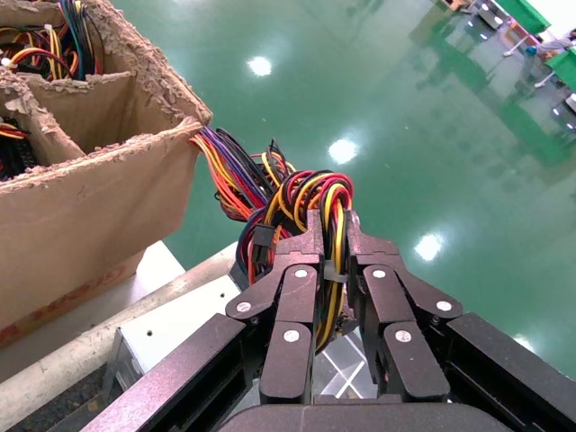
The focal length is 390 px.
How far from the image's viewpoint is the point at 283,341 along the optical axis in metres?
0.09

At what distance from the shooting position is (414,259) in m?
1.98

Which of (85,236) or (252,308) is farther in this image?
(85,236)

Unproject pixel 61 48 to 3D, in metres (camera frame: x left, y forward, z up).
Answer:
(0.184, 0.329, 0.137)

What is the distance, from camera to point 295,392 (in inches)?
2.87

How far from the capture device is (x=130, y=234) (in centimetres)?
34.4

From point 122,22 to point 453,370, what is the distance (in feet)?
1.23

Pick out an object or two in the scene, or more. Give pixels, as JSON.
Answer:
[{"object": "silver box", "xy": [184, 328]}, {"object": "wires", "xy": [310, 194]}]

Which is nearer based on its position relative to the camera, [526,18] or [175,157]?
[175,157]

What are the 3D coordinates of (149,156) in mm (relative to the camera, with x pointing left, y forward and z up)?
(102, 295, 44)

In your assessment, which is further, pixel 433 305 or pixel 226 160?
pixel 226 160

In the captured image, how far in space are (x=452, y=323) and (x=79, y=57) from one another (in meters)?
0.36

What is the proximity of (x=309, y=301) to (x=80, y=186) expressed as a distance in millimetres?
216

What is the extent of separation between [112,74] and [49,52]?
0.149ft

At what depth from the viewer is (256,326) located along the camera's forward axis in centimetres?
9.9

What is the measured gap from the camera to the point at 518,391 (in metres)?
0.07

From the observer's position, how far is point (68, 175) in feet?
0.81

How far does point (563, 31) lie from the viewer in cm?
450.2
